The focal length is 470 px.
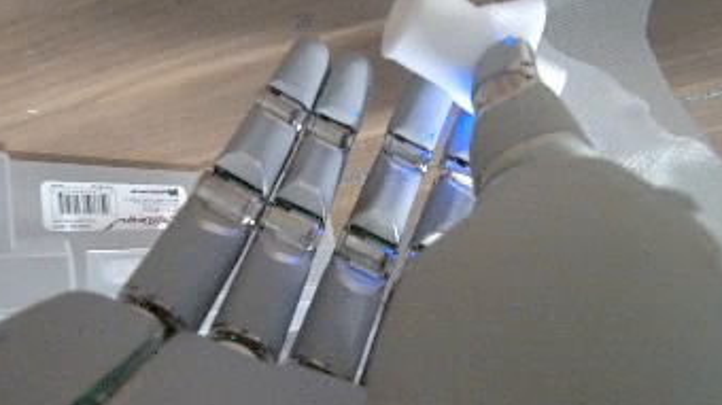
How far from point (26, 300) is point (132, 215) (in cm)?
6.8

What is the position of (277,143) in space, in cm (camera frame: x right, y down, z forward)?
(-2.1, -1.3, 11.8)

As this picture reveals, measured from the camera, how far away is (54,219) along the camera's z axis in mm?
242

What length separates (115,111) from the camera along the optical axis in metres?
0.225

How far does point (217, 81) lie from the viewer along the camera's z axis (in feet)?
0.708

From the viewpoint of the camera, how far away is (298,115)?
12.5cm

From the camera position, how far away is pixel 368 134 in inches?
11.93

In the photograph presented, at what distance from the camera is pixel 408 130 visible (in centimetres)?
13.3

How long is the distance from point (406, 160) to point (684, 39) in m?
0.204

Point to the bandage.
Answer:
(674, 160)

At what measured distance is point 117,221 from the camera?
0.260 m

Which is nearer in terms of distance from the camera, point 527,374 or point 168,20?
point 527,374

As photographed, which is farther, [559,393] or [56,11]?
[56,11]

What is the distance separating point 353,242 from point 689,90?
30.7 centimetres

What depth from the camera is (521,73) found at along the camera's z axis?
0.113 m

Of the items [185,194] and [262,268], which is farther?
[185,194]

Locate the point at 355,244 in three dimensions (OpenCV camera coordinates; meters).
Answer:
(-0.001, 0.010, 0.118)

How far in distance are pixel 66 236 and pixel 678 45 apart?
0.330 m
